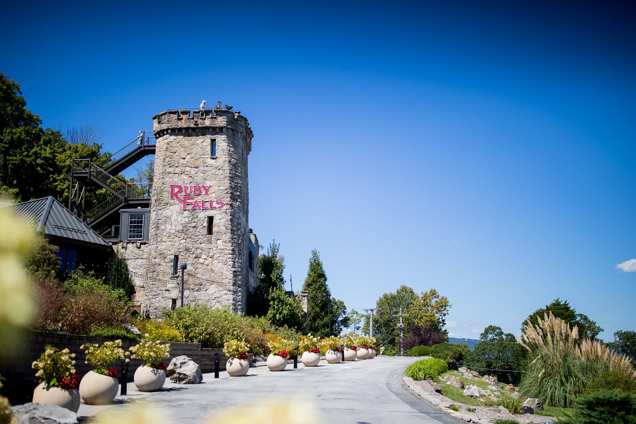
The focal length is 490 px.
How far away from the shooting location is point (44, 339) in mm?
11757

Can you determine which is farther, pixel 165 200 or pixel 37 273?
pixel 165 200

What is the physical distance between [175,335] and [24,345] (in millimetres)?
9182

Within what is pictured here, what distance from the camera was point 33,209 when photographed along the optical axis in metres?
27.0

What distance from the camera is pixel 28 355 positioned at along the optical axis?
36.5 feet

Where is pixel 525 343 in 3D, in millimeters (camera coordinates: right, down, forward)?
(7704, 4861, 18014)

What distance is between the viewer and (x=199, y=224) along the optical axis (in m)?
32.3

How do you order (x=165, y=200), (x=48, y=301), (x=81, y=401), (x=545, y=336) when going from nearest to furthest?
(x=81, y=401), (x=48, y=301), (x=545, y=336), (x=165, y=200)

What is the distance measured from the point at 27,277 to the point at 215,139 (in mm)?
32441

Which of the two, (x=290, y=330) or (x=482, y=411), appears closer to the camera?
(x=482, y=411)

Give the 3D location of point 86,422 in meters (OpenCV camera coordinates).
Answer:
(-4.07, 3.69, 8.54)

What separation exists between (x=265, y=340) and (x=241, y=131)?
595 inches

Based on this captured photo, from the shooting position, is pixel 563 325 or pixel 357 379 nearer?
pixel 563 325

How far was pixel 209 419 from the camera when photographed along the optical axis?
70.2 inches

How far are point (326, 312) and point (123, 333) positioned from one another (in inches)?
1418

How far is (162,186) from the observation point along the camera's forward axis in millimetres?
33081

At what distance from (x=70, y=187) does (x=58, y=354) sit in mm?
28218

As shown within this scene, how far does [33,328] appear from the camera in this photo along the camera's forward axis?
12.0 m

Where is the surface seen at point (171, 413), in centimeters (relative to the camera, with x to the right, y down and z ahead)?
(-289, 398, 959)

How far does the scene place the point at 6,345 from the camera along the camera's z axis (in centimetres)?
157

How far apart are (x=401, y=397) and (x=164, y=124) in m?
26.3

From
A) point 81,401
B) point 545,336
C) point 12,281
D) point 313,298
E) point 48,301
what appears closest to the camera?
point 12,281

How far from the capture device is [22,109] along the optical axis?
1484 inches
